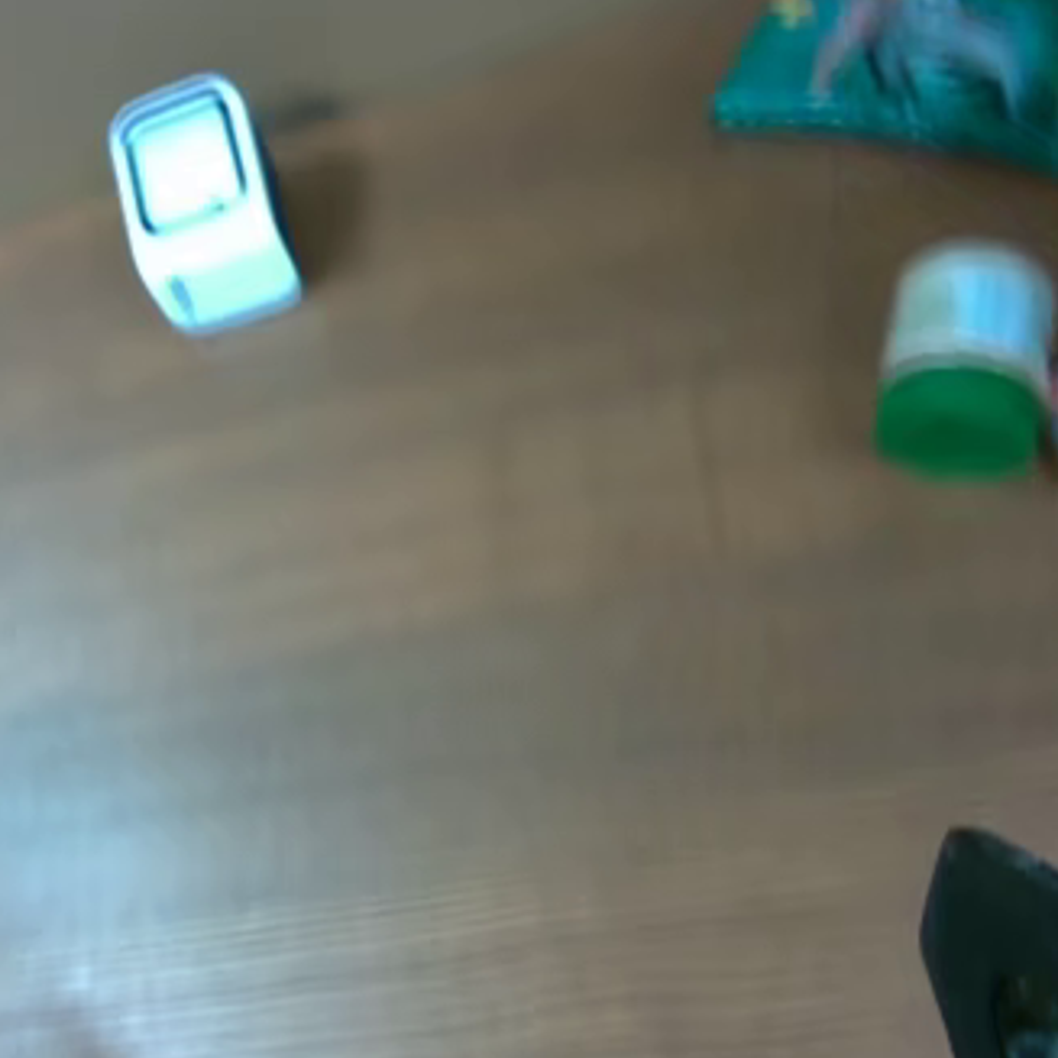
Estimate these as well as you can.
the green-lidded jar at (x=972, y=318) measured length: 0.11 metres.
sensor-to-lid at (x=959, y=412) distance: 0.45 metres.
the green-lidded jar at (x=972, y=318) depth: 0.45 metres.
